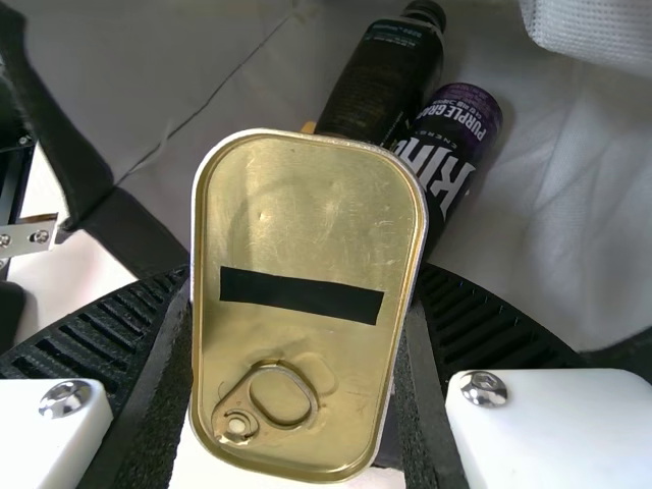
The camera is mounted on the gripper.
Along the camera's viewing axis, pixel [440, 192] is 250 millimeters out.
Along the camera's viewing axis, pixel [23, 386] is 64 millimeters out.
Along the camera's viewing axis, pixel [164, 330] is 87 millimeters out.
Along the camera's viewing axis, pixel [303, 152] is 89 millimeters out.
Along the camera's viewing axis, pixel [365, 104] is 284 millimeters out.
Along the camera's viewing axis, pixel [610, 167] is 299 millimeters out.
